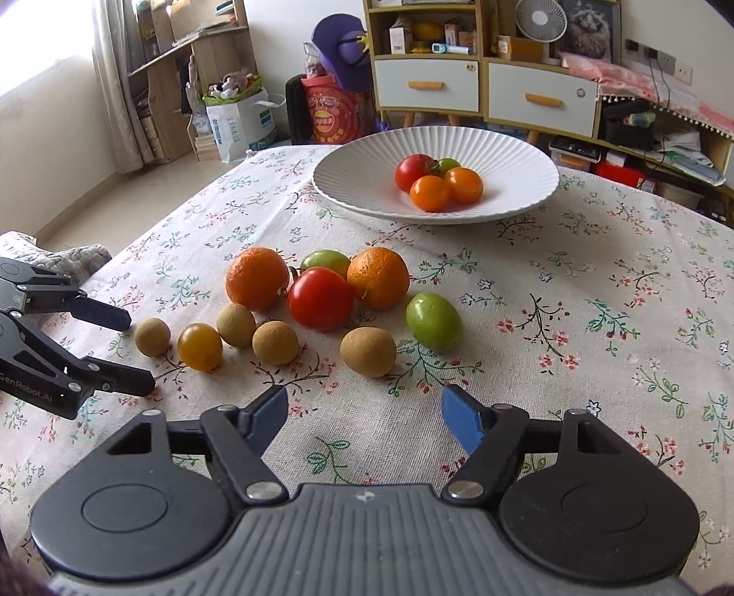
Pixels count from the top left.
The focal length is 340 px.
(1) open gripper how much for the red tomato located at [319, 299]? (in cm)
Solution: 3.6 cm
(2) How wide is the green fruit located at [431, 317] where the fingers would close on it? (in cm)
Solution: 3.3 cm
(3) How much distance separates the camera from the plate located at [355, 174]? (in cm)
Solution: 29.3 cm
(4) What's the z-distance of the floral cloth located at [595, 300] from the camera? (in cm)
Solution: 18.5 cm
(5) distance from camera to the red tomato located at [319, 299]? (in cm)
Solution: 18.3 cm
